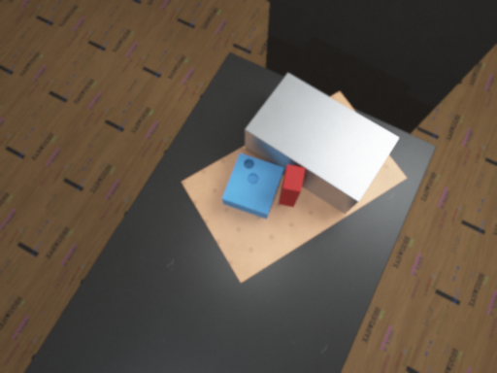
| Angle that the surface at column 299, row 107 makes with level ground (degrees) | 0° |
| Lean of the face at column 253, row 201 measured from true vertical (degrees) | 90° |
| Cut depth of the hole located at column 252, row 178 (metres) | 0.009 meters |
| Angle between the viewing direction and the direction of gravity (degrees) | 17° |
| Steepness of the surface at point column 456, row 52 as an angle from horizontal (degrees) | 90° |
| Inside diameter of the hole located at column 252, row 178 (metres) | 0.023 meters |
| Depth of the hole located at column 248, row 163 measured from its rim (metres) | 0.021 meters |
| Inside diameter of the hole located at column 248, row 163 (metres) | 0.022 meters |
